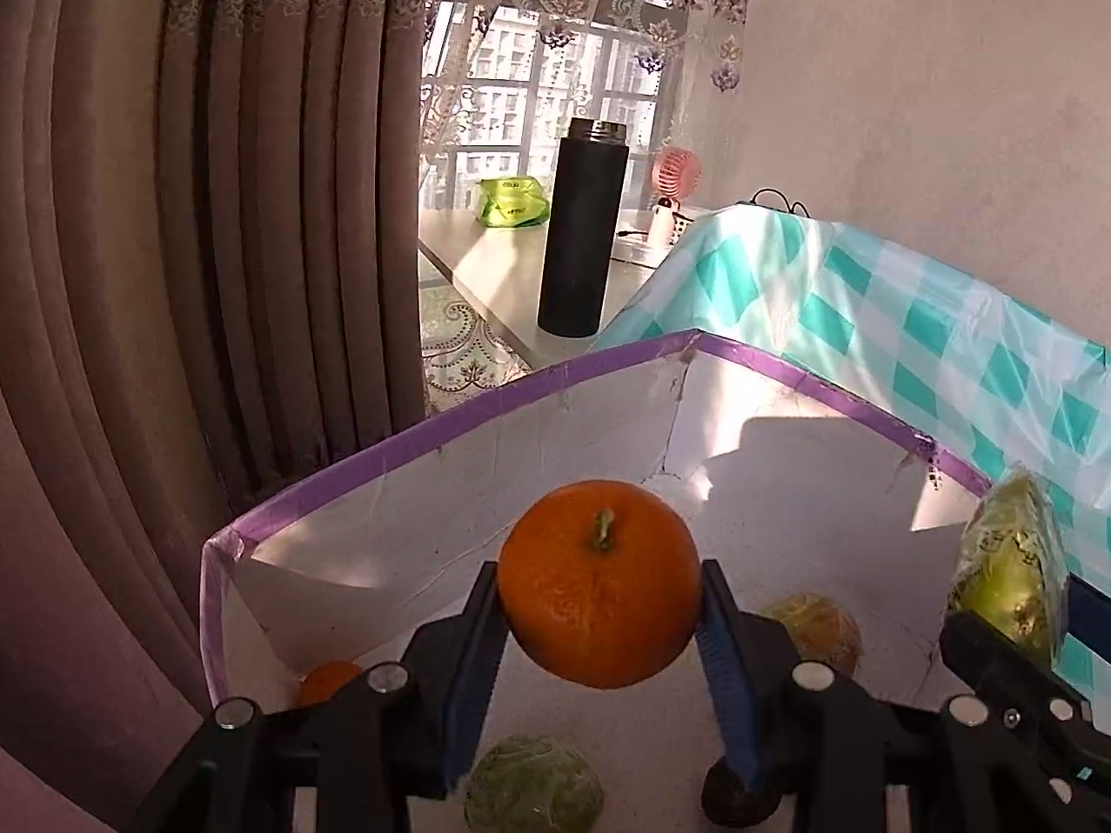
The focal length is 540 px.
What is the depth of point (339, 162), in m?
0.55
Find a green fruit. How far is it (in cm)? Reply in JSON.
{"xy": [535, 796], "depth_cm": 17.6}
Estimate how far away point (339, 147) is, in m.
0.54
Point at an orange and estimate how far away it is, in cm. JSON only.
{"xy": [598, 564], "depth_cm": 9.8}
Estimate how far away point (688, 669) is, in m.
0.27
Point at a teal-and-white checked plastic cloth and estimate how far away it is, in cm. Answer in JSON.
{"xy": [888, 302], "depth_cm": 53.3}
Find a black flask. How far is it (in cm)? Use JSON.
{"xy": [593, 156], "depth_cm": 44.3}
